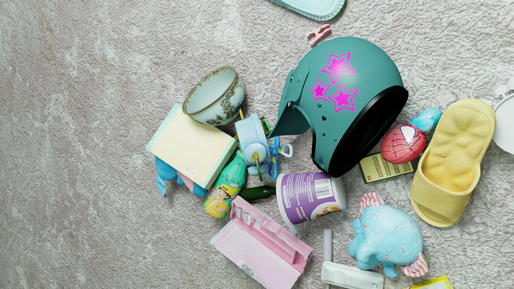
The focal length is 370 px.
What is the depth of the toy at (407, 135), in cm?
67.7
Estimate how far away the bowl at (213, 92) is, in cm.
88.7
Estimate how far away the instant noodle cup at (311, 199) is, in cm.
79.9
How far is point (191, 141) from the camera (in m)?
0.90
